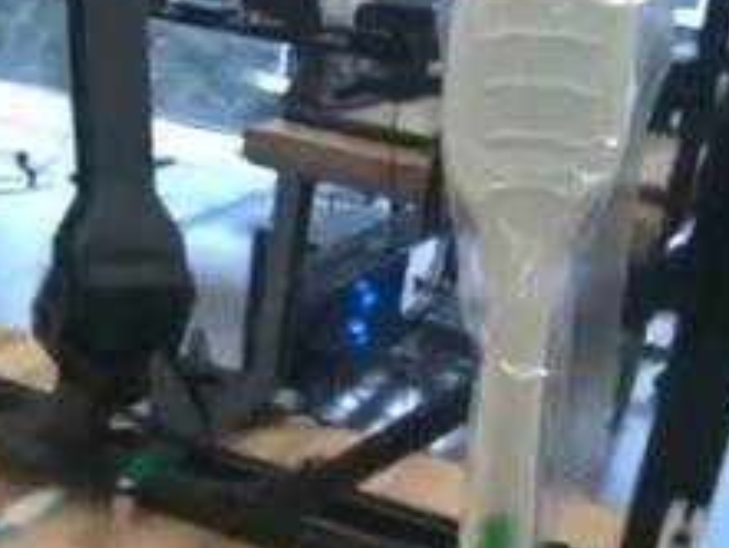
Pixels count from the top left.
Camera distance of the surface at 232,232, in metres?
4.26
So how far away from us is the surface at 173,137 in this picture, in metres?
5.08
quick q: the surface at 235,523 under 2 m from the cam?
Yes.
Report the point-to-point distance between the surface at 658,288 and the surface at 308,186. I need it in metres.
1.54
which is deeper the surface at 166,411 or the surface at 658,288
surface at 166,411
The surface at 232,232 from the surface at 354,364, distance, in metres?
1.68
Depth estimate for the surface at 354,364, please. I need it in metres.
2.70
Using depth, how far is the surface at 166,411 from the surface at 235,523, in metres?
0.10
